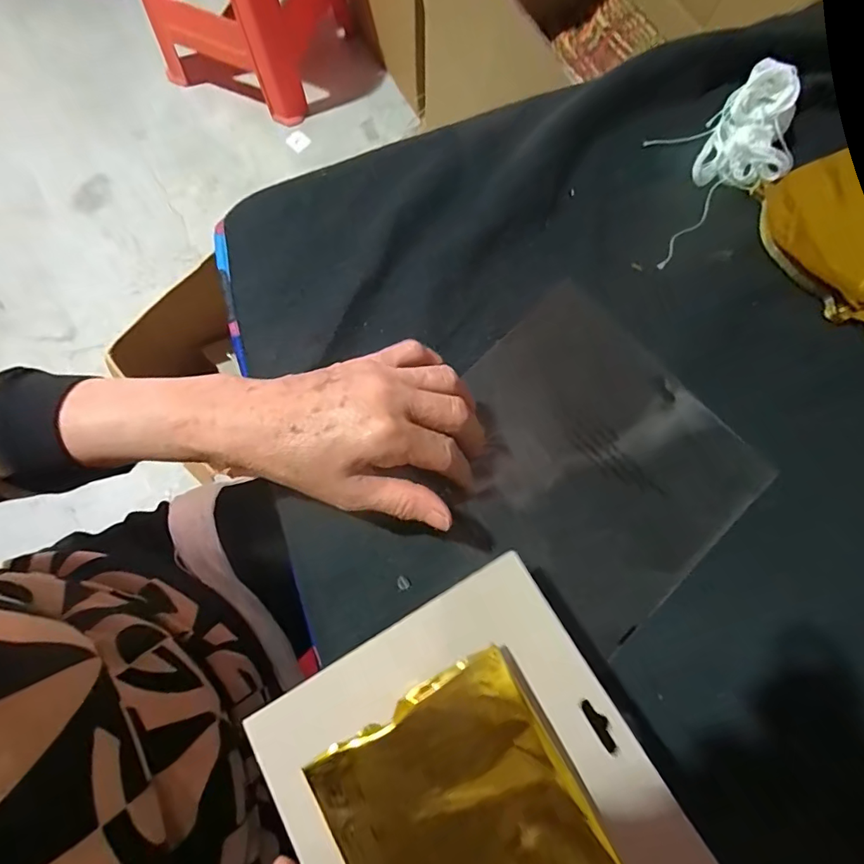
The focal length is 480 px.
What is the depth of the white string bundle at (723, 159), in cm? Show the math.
Opposite edges: (794, 66), (658, 269)
Actual span ≈ 18.2 cm
Span in pixels = sqrt((794 - 658)^2 + (269 - 66)^2) = 244 px
Distance from the camera = focal length * actual span / span in pixels = 480 * 18.2 / 244 = 35.8 cm
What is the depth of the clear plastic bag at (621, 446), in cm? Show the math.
Opposite edges: (479, 358), (696, 566)
Actual span ≈ 20.6 cm
Span in pixels = sqrt((696 - 479)^2 + (566 - 358)^2) = 301 px
Distance from the camera = focal length * actual span / span in pixels = 480 * 20.6 / 301 = 32.9 cm
